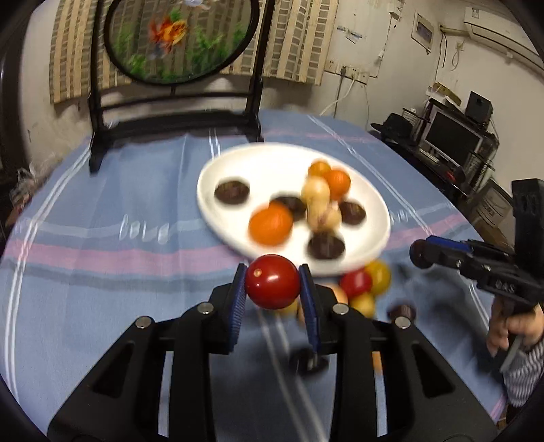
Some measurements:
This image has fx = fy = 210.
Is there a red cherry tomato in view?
yes
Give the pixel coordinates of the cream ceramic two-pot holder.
not in the image
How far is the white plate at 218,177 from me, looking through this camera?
27.6 cm
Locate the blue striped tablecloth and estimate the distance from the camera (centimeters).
102,238, 18.1 cm
